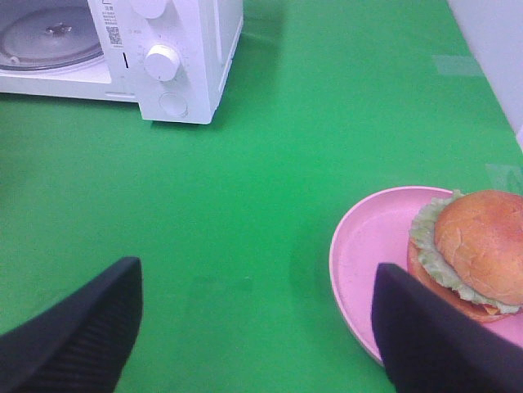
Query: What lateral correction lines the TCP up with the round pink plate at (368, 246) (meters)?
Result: right: 0.115 meters
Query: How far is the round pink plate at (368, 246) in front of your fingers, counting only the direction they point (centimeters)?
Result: 26.5 centimeters
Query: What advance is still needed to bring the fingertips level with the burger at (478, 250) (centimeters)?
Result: 18.3 centimeters
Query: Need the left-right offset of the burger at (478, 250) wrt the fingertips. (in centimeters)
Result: right: 17.6 centimeters
